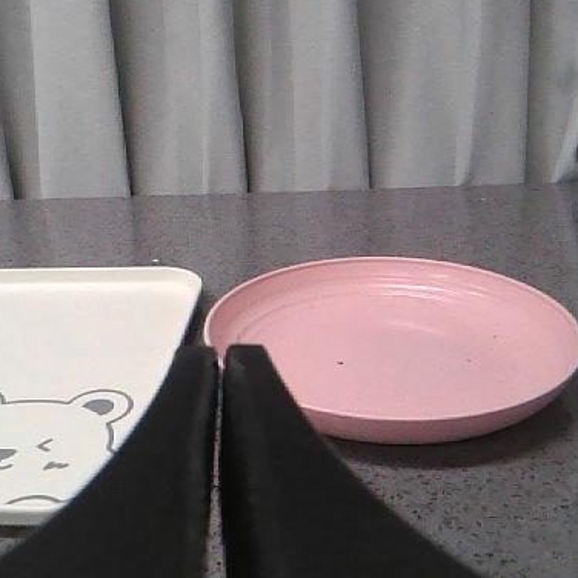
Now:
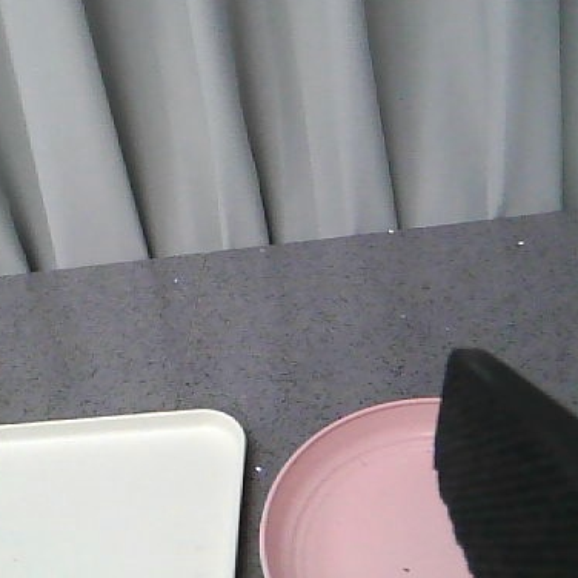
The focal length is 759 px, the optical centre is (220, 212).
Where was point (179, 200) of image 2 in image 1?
[166, 144]
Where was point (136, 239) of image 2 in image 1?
[120, 178]
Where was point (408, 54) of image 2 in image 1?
[391, 22]
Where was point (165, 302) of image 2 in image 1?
[141, 222]
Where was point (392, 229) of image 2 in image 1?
[365, 188]
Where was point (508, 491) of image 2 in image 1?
on the gripper
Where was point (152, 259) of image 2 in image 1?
[134, 196]
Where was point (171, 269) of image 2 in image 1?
[150, 204]
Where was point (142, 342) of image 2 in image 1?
[114, 242]
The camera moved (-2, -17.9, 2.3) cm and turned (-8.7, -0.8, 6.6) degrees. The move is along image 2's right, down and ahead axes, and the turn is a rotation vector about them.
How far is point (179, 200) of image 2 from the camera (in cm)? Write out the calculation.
Same point in image 1: (166, 144)
Lens distortion: small
Without the rotation = (166, 144) rotated by (8.7, 0.8, -6.6) degrees = (161, 32)
Shift in y = 32 − 200 = -168 px
Pixels from centre = 32 − 212 = -180 px
Depth = (focal length × move down − pixels from centre × move ahead) / shift = (759 × (-17.9) − (-180) × 2.3) / (-168) = (-13586.1 − (-414)) / (-168) = -13172.1 / (-168) = 78.4 cm
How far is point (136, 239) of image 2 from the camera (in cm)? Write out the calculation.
Same point in image 1: (120, 178)
Lens distortion: small
Without the rotation = (120, 178) rotated by (8.7, 0.8, -6.6) degrees = (119, 73)
Shift in y = 73 − 239 = -166 px
Pixels from centre = 73 − 212 = -139 px
Depth = (focal length × move down − pixels from centre × move ahead) / shift = (759 × (-17.9) − (-139) × 2.3) / (-166) = (-13586.1 − (-319.7)) / (-166) = -13266.4 / (-166) = 79.9 cm
